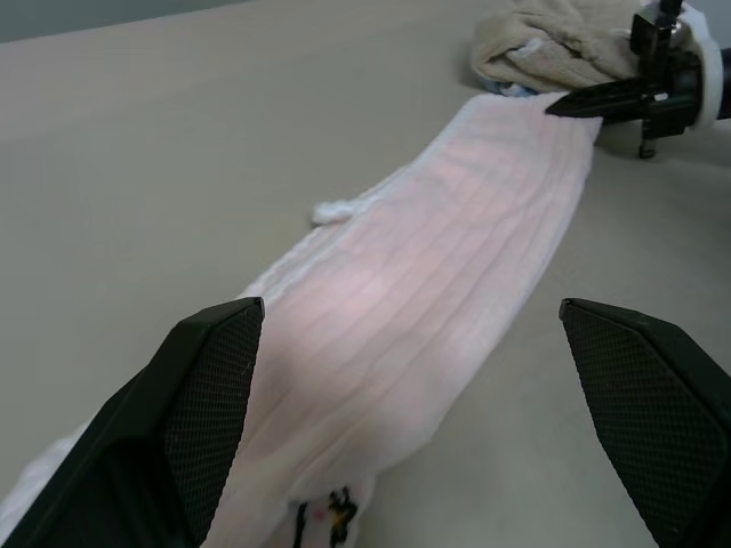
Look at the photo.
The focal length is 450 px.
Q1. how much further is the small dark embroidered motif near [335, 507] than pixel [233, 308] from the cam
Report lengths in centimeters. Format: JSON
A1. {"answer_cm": 7.1}

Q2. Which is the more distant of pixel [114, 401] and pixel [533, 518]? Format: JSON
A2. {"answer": "pixel [533, 518]"}

